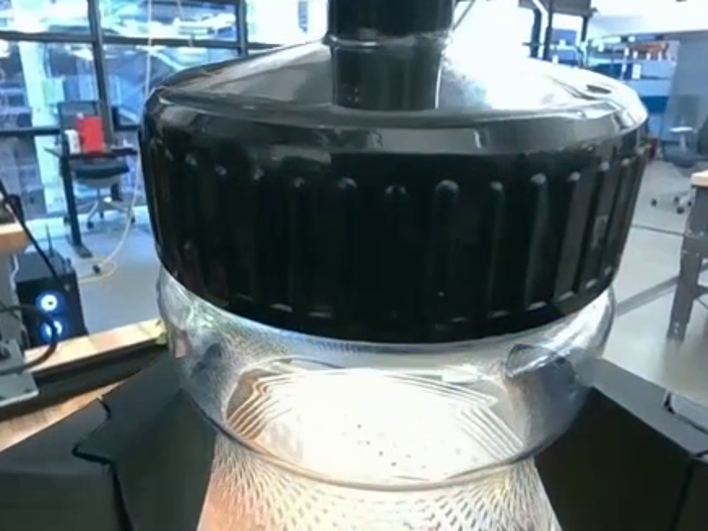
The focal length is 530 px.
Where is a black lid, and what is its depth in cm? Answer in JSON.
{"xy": [393, 171], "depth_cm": 5.3}
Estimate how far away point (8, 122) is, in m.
4.076
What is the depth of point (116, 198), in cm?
440.8
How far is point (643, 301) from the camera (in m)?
3.056
